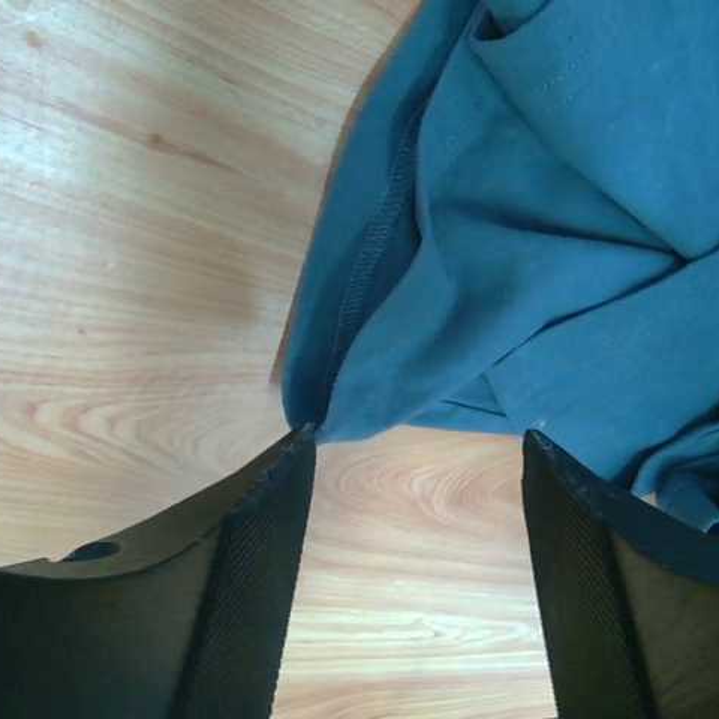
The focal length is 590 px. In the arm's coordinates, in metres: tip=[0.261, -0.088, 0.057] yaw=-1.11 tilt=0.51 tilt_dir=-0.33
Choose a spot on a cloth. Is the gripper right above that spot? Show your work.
Cloth: pixel (605, 225)
Spot straight below the gripper: (377, 383)
Gap right in the picture ~ 0.080 m
Gap up in the picture ~ 0.038 m
Picture right, in the arm's axes = (cos(yaw), sin(yaw)) = (cos(-1.11), sin(-1.11)) = (0.445, -0.896)
Picture up, in the arm's axes = (-sin(yaw), cos(yaw)) = (0.896, 0.445)
Move = gap right * picture right + gap up * picture up = 0.080 * (0.445, -0.896) + 0.038 * (0.896, 0.445) = (0.070, -0.055) m
Goal = tip + move = (0.261, -0.088) + (0.070, -0.055) = (0.331, -0.143) m
Distance to move = sqrt(0.070**2 + (-0.055)**2) = 0.089 m
Lined up (within 0.02 m)? 0.089 >= 0.02, so no
